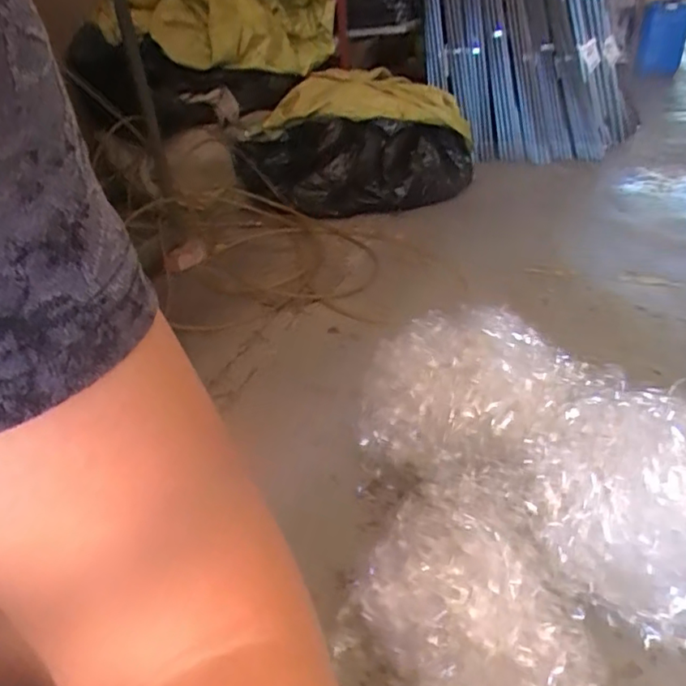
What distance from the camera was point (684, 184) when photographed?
1.79 meters

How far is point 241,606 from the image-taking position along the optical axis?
15.8cm

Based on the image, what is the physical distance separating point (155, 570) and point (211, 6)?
5.982ft

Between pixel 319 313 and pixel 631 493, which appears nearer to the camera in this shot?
pixel 631 493

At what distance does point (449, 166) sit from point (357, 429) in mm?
1173

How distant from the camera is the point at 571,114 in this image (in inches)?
77.30

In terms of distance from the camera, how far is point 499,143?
2.23 m

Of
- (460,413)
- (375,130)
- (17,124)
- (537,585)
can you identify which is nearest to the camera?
(17,124)

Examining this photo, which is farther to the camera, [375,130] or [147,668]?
[375,130]

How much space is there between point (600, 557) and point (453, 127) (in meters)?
1.41

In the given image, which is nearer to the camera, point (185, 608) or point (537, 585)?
point (185, 608)

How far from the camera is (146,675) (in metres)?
0.15

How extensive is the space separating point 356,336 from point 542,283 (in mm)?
489

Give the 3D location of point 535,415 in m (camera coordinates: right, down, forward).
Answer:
(0.246, 0.093, 0.741)

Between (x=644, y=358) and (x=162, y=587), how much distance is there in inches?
48.27

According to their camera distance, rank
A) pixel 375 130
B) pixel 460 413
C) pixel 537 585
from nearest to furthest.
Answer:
pixel 537 585 → pixel 460 413 → pixel 375 130

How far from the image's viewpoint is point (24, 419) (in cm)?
13.6

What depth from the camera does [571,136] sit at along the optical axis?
6.867ft

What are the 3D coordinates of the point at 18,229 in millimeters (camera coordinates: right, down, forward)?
(-75, -26, 134)

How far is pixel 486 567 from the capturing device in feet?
1.84

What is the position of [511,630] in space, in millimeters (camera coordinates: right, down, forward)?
(159, 272, 549)

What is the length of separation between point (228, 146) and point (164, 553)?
184.2 cm

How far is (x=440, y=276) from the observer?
150.0 centimetres
